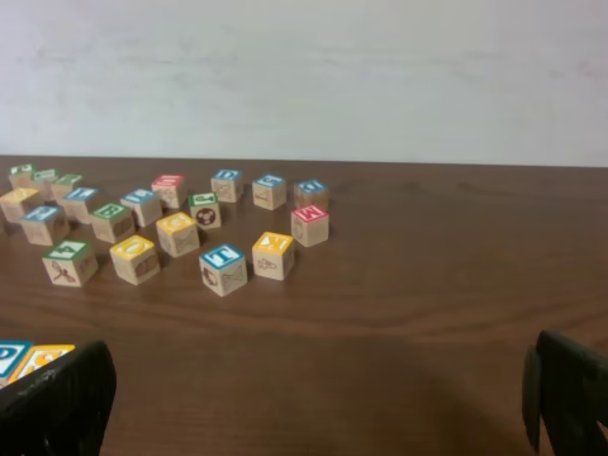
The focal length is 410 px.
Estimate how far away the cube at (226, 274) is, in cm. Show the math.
Real size ~ 4.1 cm
Edge pixels: (214, 248), (234, 291)
Size in the image = sqrt((234 - 214)**2 + (291 - 248)**2) = 47 px
Depth = focal length * real size / size in the image = 410 * 4.1 / 47 = 35.8 cm
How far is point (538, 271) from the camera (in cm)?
38.8
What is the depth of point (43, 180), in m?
0.497
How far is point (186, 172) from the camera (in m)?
0.585
